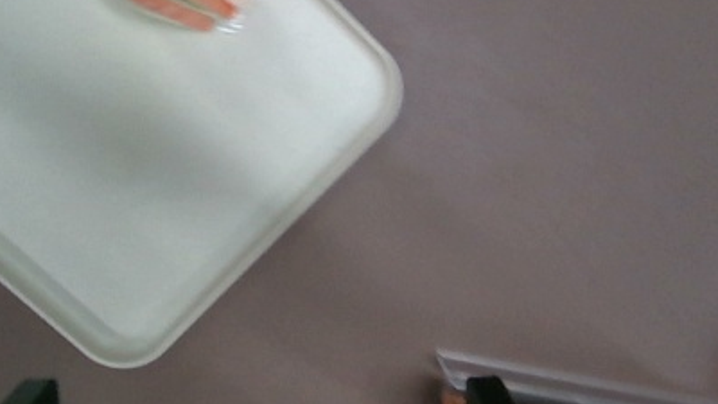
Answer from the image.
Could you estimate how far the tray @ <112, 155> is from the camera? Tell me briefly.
The tray @ <112, 155> sits about 42.9 cm away.
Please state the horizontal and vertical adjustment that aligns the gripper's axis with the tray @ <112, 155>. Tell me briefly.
Needs 11.6 cm left and 1.2 cm up to point at the tray @ <112, 155>.
